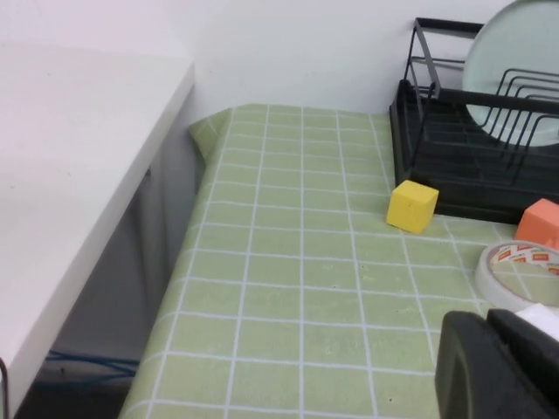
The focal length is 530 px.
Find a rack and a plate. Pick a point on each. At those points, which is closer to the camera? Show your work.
Rack: at (487, 176), depth: about 58.7 cm
Plate: at (519, 39), depth: about 64.8 cm
Compare the depths: 58.7 < 64.8
Closer to the camera: rack
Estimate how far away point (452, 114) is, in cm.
75.4
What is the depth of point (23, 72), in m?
0.742
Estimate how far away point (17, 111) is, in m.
0.632
